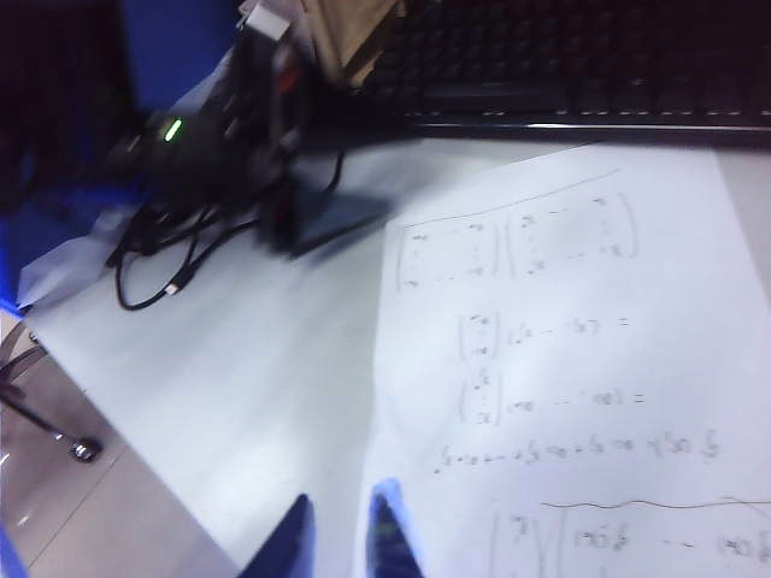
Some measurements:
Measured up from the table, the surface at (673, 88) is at 3.7 centimetres.
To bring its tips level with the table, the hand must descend 19.1 centimetres.
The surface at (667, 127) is 2.2 centimetres above the table.
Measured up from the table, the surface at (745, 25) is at 4.2 centimetres.
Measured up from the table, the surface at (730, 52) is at 4.0 centimetres.
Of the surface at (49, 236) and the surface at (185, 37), the surface at (49, 236) is lower.
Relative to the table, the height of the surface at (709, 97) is 3.6 centimetres.
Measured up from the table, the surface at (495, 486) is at 0.0 centimetres.
